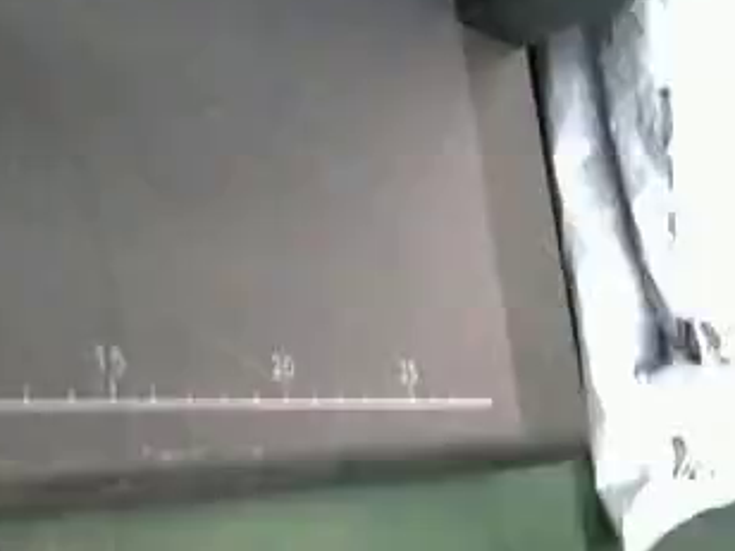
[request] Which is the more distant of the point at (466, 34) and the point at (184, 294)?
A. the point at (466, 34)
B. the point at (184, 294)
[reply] A
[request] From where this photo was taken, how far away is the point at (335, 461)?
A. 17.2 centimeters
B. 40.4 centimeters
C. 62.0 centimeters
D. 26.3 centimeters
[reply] D
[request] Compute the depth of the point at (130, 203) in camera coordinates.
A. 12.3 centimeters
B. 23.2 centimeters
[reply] B
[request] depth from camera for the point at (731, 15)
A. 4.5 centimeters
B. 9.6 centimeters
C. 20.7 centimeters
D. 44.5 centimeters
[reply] D
